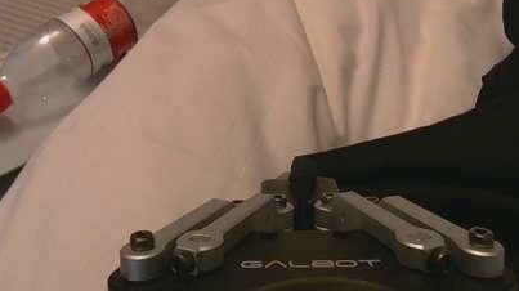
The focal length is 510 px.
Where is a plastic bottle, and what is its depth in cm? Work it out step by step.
Pixel: (72, 48)
Opposite edges: (49, 21), (97, 72)
Span in the image = sqrt((97 - 49)**2 + (72 - 21)**2) = 70 px
Actual span ~ 6.3 cm
Distance = focal length * actual span / span in the image = 510 * 6.3 / 70 = 45.9 cm
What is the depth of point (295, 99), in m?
0.263
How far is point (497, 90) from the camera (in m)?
0.301
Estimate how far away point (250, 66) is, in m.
0.272
